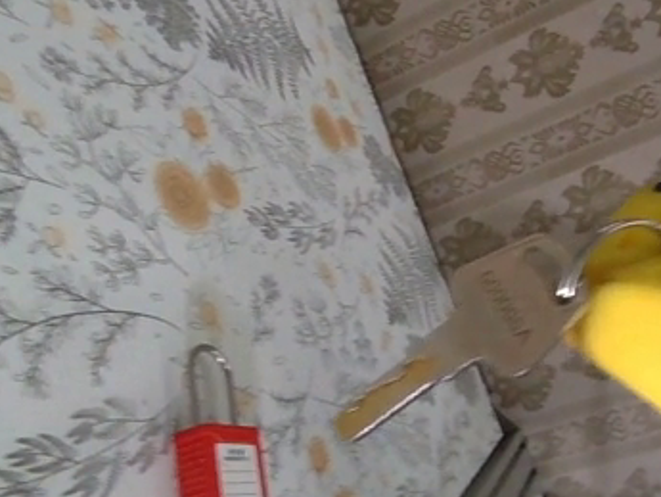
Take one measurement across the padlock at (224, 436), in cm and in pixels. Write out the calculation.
Physical size ≈ 3.9 cm
Endpoints: (175, 442), (259, 433)
Size in pixels = sqrt((259 - 175)^2 + (442 - 433)^2) = 84 px
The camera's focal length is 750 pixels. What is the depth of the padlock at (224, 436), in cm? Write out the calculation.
Distance from the camera = focal length * physical size / size in pixels = 750 * 3.9 / 84 = 34.8 cm
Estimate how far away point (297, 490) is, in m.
0.40
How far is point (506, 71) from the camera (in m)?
0.73
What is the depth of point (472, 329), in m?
0.14
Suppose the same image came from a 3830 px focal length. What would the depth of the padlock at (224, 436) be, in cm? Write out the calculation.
Distance from the camera = focal length * physical size / size in pixels = 3830 * 3.9 / 84 = 177.8 cm
